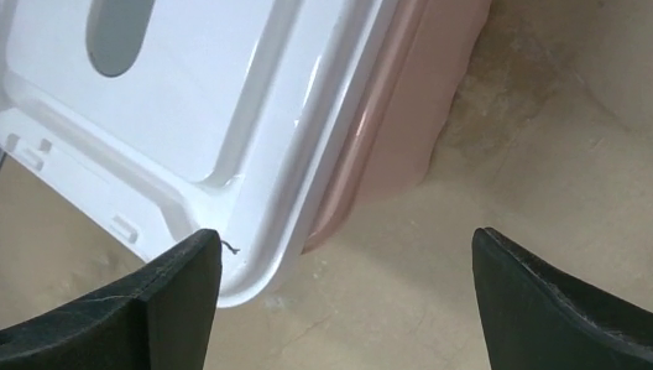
- Pick the farther one: the spot at (30, 277) or the spot at (327, 141).
- Seen from the camera, of the spot at (30, 277) and the spot at (327, 141) the further one is the spot at (30, 277).
- Depth reading at the spot at (30, 297)?
- In camera coordinates, the spot at (30, 297) has a depth of 20.1 inches.
- Is the spot at (384, 300) located more distant from the camera compared to the spot at (299, 53)?
- yes
- Give me the range from the camera to the spot at (469, 50).
- The spot at (469, 50) has a depth from the camera of 11.4 inches.
- How far apart are the spot at (299, 53) and the spot at (418, 144) in real space, point to point?
- Between the spot at (299, 53) and the spot at (418, 144), the distance is 4.4 inches.
- Can you tell how far the spot at (418, 144) is from the camera?
- The depth of the spot at (418, 144) is 10.8 inches.
